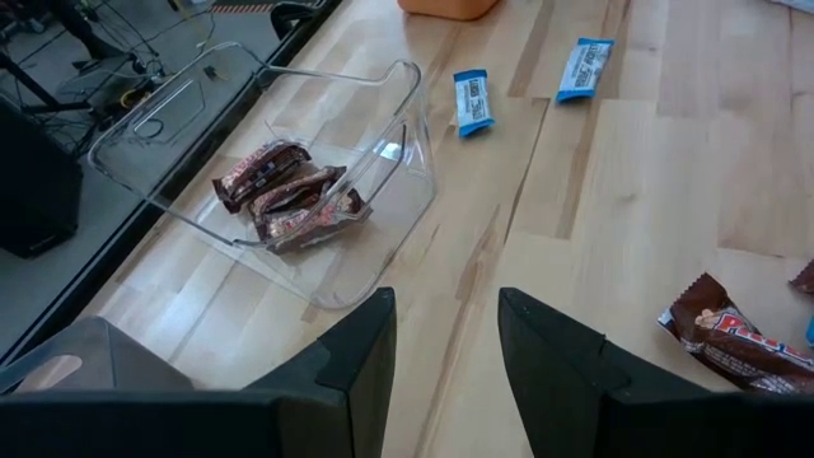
Relative to the end effector, the dark brown candy bar at <756, 361> falls on the right.
The up/down move of the end effector in its own frame that lines it up with the dark brown candy bar at <756, 361> is 7.3 cm down.
